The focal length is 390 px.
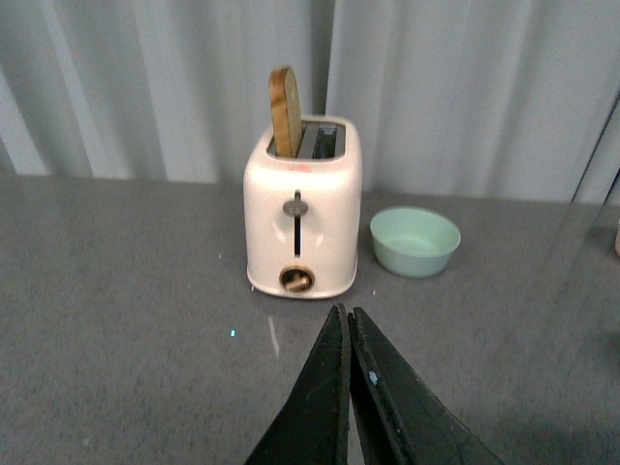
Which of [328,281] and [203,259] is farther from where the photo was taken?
[203,259]

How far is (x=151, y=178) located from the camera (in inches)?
30.84

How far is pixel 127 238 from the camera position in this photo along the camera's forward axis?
58.5 centimetres

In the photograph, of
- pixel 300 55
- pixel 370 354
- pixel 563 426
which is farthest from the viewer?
pixel 300 55

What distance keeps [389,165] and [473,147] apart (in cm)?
14.7

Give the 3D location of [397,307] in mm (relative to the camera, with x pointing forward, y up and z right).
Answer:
(461, -83, 105)

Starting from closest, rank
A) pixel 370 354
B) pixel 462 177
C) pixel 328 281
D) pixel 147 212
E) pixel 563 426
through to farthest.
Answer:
1. pixel 370 354
2. pixel 563 426
3. pixel 328 281
4. pixel 147 212
5. pixel 462 177

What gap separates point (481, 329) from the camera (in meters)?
0.432

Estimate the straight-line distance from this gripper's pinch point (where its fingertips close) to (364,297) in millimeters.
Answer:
382

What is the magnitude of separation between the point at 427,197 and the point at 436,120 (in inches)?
5.77

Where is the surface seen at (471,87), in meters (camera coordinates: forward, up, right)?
(0.621, 0.243, 0.262)

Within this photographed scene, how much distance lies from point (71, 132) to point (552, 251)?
2.818 feet

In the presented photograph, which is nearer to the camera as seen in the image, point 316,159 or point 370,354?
point 370,354

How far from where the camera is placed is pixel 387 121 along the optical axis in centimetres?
67.1

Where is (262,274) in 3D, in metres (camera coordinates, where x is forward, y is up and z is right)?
(0.446, -0.042, -0.055)

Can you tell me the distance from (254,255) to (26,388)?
0.249 meters

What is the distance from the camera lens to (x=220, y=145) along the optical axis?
722 millimetres

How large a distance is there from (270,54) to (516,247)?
47.7cm

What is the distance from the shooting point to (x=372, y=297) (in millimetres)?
476

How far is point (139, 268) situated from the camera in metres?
0.520

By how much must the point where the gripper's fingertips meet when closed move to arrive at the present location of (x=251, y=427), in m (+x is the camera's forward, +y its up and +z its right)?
(0.225, -0.140, -0.058)

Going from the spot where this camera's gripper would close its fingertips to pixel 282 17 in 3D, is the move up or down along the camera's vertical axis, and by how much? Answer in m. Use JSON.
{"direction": "up", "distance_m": 0.341}

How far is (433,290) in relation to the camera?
0.492 meters

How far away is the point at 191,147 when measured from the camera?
712 millimetres

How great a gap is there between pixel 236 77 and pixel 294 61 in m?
0.112

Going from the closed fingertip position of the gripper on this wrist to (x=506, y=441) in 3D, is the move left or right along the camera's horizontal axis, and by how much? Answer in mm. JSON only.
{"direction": "right", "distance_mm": 155}

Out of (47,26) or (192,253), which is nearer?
(192,253)
